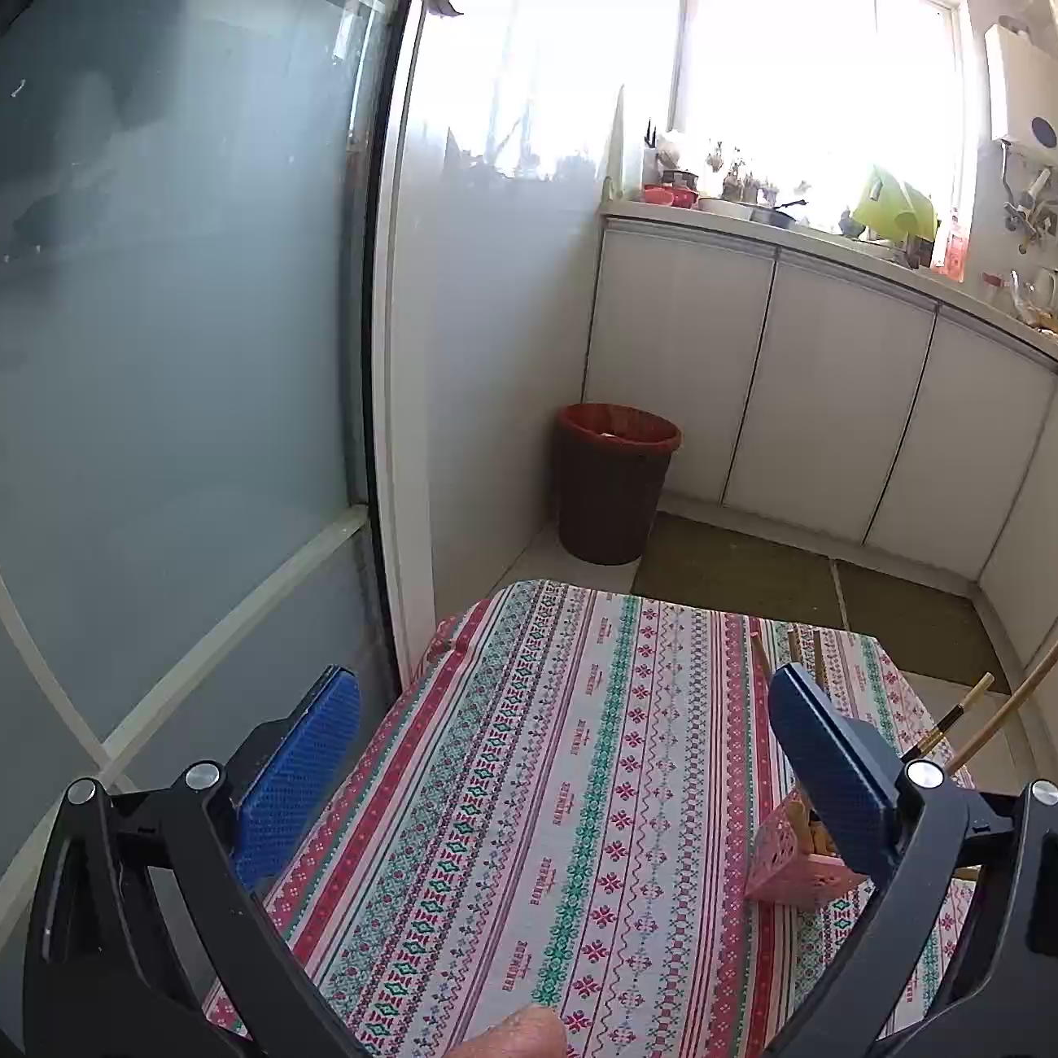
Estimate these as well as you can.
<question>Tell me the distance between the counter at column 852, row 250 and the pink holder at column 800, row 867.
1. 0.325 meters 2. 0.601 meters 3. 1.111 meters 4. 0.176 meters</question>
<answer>3</answer>
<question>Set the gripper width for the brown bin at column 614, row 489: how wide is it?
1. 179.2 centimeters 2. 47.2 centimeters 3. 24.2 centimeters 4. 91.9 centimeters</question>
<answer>3</answer>
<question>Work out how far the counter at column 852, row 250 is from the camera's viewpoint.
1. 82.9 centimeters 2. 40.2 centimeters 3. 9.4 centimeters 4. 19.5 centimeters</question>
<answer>1</answer>
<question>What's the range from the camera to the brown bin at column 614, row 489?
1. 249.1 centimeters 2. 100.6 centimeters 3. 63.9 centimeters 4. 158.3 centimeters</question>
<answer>2</answer>
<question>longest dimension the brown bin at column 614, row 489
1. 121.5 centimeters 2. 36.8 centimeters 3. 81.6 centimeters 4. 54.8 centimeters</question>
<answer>2</answer>
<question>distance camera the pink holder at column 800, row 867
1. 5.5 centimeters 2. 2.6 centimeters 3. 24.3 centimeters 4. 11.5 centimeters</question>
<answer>3</answer>
